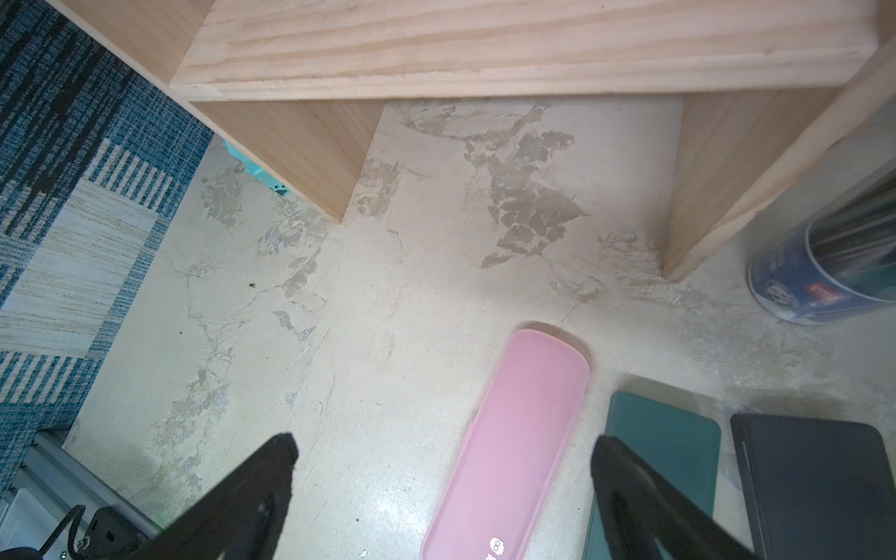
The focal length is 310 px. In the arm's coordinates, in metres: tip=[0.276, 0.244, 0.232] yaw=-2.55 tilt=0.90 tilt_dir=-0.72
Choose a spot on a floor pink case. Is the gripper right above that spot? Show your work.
Floor pink case: pixel (518, 434)
Where the gripper would land: (515, 433)
Gap right in the picture ≈ 0.003 m
Gap up in the picture ≈ -0.001 m
Picture right, in the arm's axes = (cos(yaw), sin(yaw)) = (cos(-2.55), sin(-2.55)) = (-0.830, -0.558)
Picture up, in the arm's axes = (-sin(yaw), cos(yaw)) = (0.558, -0.830)
Move = gap right × picture right + gap up × picture up = 0.003 × (-0.830, -0.558) + (-0.001) × (0.558, -0.830) = (-0.003, -0.001) m
Goal = tip + move = (0.276, 0.244) + (-0.003, -0.001) = (0.273, 0.243) m
Length of the move = √((-0.003)² + (-0.001)²) = 0.003 m
Lined up (within 0.02 m)? 0.003 < 0.02, so yes
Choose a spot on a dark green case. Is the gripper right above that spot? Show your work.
Dark green case: pixel (673, 436)
Where the gripper would land: (515, 433)
Gap right in the picture ≈ 0.120 m
Gap up in the picture ≈ 0.000 m
Picture right, in the arm's axes = (cos(yaw), sin(yaw)) = (cos(-2.55), sin(-2.55)) = (-0.830, -0.558)
Picture up, in the arm's axes = (-sin(yaw), cos(yaw)) = (0.558, -0.830)
Move = gap right × picture right + gap up × picture up = 0.120 × (-0.830, -0.558) + 0.000 × (0.558, -0.830) = (-0.100, -0.067) m
Goal = tip + move = (0.276, 0.244) + (-0.100, -0.067) = (0.176, 0.177) m
Length of the move = √((-0.100)² + (-0.067)²) = 0.120 m
Lined up (within 0.02 m)? 0.120 ≥ 0.02, so no
